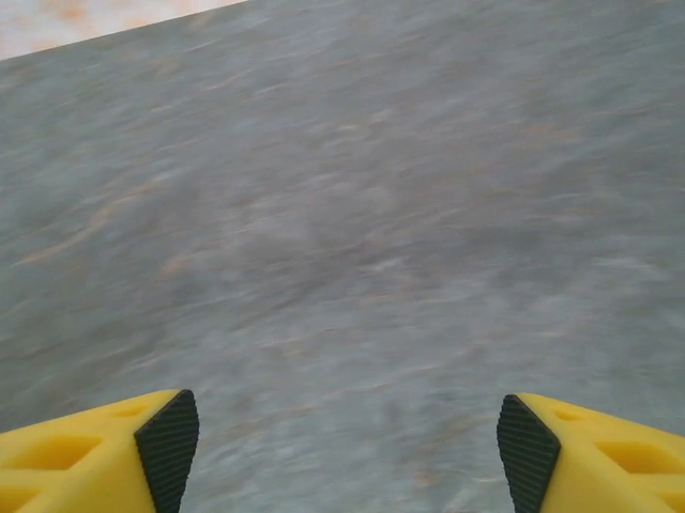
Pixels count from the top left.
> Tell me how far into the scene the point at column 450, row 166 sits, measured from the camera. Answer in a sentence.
The camera sees the point at column 450, row 166 at a depth of 0.381 metres.
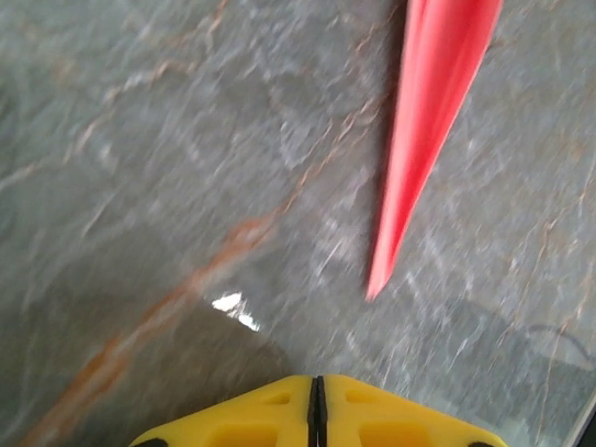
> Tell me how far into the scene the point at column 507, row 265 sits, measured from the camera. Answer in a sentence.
The camera sees the point at column 507, row 265 at a depth of 0.163 metres.
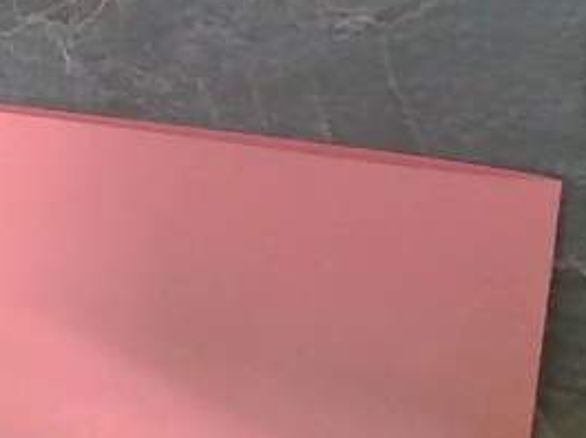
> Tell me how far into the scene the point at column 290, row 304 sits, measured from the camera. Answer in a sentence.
The camera sees the point at column 290, row 304 at a depth of 0.101 metres.
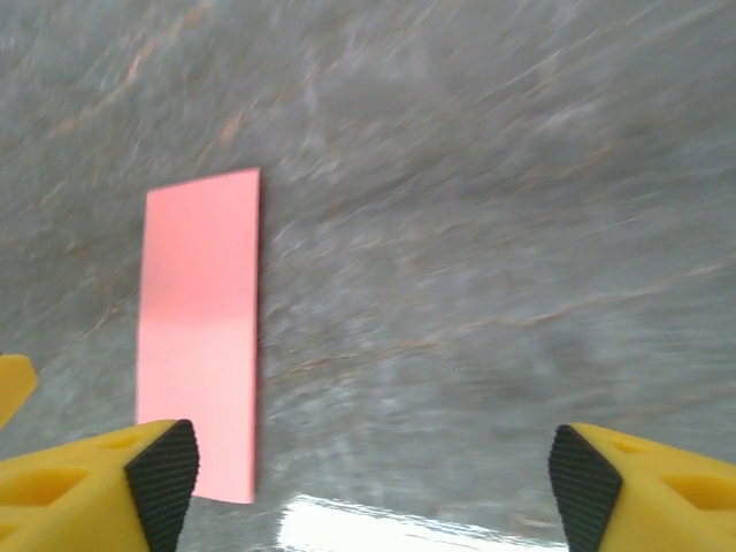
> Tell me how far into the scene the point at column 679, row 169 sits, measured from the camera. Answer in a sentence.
The camera sees the point at column 679, row 169 at a depth of 0.196 metres.
